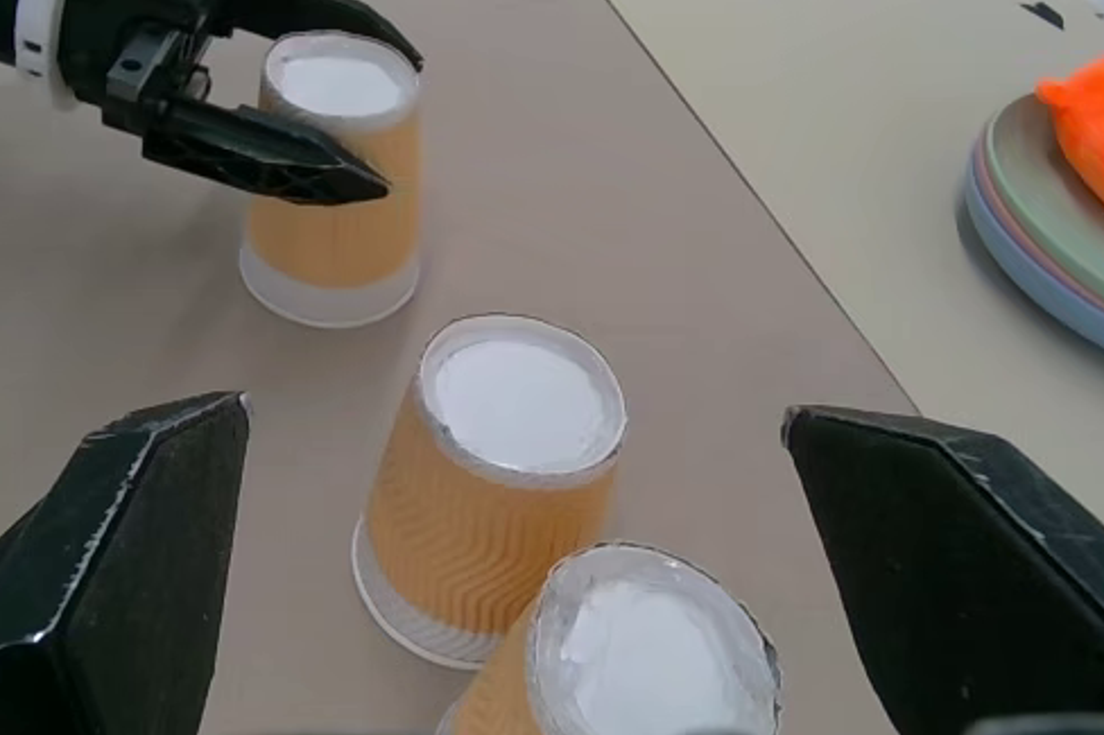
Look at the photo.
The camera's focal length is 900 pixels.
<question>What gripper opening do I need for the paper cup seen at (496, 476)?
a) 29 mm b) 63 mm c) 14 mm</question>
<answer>b)</answer>
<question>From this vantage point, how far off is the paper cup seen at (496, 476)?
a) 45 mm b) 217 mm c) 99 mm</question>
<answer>b)</answer>
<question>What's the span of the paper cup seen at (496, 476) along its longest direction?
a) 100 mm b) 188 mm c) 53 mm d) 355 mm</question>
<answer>a)</answer>
